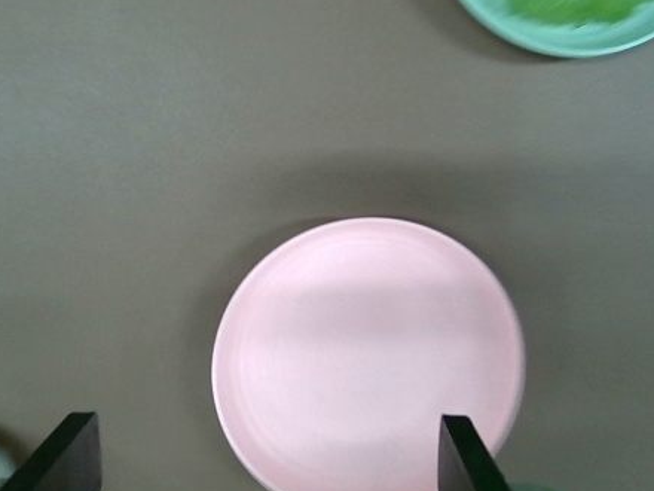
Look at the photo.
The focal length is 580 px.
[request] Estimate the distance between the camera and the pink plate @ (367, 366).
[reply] In this image, the depth of the pink plate @ (367, 366) is roughly 0.396 m.
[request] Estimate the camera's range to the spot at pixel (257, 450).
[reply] From the viewpoint of this photo, the spot at pixel (257, 450) is 0.385 m away.
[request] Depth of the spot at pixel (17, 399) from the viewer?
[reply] Looking through the camera, the spot at pixel (17, 399) is about 0.379 m away.
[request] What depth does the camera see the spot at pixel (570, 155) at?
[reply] Measured from the camera, the spot at pixel (570, 155) is 0.387 m away.
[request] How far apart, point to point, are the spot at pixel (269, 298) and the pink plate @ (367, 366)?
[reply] The spot at pixel (269, 298) and the pink plate @ (367, 366) sit about 0.083 m from each other.
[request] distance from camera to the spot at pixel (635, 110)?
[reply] The camera is separated from the spot at pixel (635, 110) by 0.386 m.
